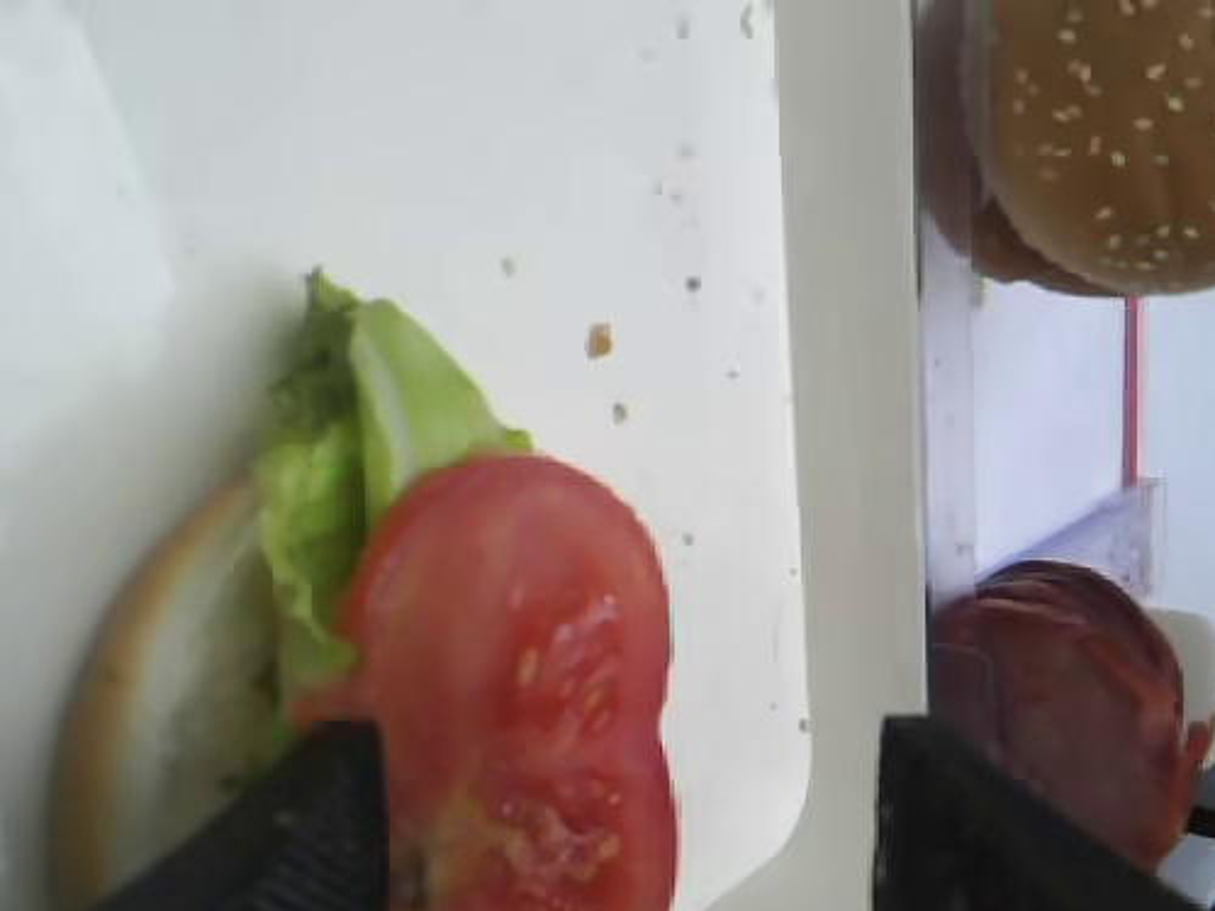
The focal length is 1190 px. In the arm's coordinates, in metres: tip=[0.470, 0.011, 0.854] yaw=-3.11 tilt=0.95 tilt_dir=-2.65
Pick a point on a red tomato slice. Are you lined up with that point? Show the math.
Red tomato slice: at (507, 622)
Spot straight below the gripper: (421, 765)
Gap right in the image ≈ 0.012 m
Gap up in the image ≈ 0.017 m
Image right, in the arm's axes = (cos(yaw), sin(yaw)) = (cos(-3.11), sin(-3.11)) = (-1.000, -0.032)
Image up, in the arm's axes = (-sin(yaw), cos(yaw)) = (0.032, -1.000)
Move = gap right · image right + gap up · image up = 0.012 · (-1.000, -0.032) + 0.017 · (0.032, -1.000) = (-0.011, -0.017) m
New position = tip + move = (0.470, 0.011) + (-0.011, -0.017) = (0.459, -0.006) m
Distance to move = √((-0.011)² + (-0.017)²) = 0.02025 m
Lined up (within 0.02 m)? 0.02025 ≥ 0.02, so no
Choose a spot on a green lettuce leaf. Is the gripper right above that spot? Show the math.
Green lettuce leaf: at (376, 408)
Spot straight below the gripper: (421, 765)
Gap right in the image ≈ -0.005 m
Gap up in the image ≈ 0.042 m
Image right, in the arm's axes = (cos(yaw), sin(yaw)) = (cos(-3.11), sin(-3.11)) = (-1.000, -0.032)
Image up, in the arm's axes = (-sin(yaw), cos(yaw)) = (0.032, -1.000)
Move = gap right · image right + gap up · image up = -0.005 · (-1.000, -0.032) + 0.042 · (0.032, -1.000) = (0.006, -0.042) m
New position = tip + move = (0.470, 0.011) + (0.006, -0.042) = (0.476, -0.031) m
Distance to move = √(0.006² + (-0.042)²) = 0.042 m
Lined up (within 0.02 m)? 0.042 ≥ 0.02, so no
